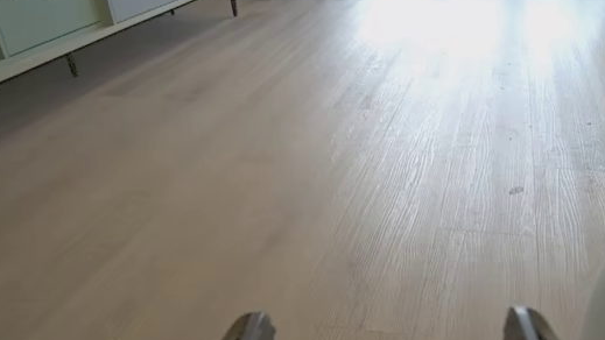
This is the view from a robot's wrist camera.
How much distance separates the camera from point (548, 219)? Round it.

Approx. 1.03 meters

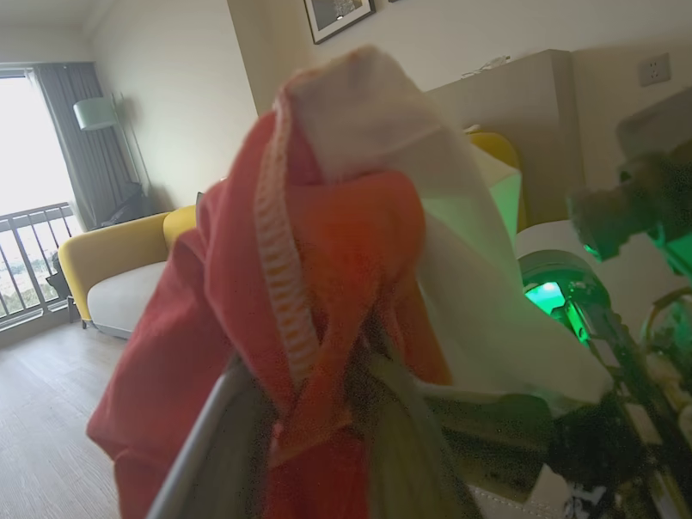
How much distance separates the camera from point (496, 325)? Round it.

Approx. 0.12 meters

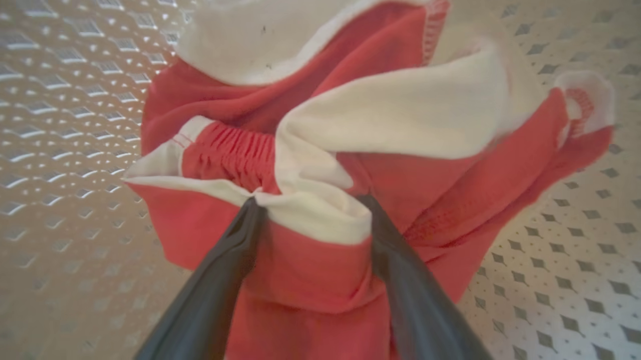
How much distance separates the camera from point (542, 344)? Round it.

Approx. 0.17 meters

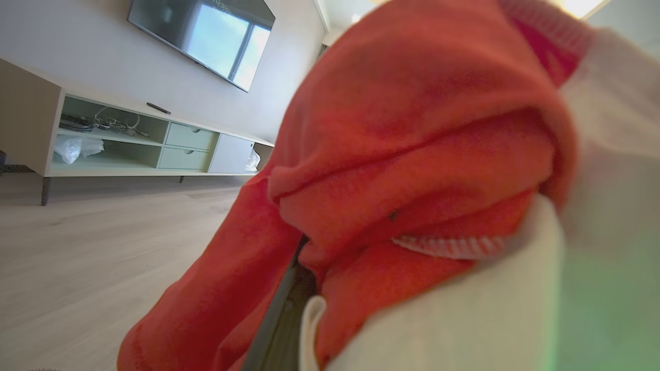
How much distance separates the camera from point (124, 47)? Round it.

Approx. 1.36 meters

